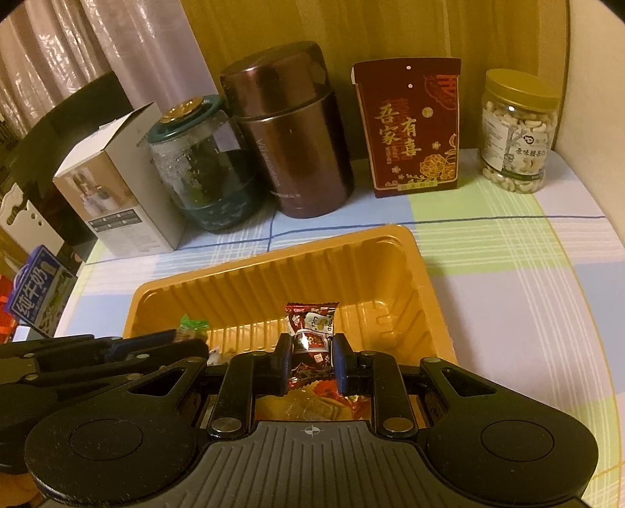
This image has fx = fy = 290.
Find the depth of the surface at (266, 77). It's about 23 centimeters away.
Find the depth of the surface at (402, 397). It's about 7 centimeters away.
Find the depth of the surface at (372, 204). It's about 35 centimeters away.
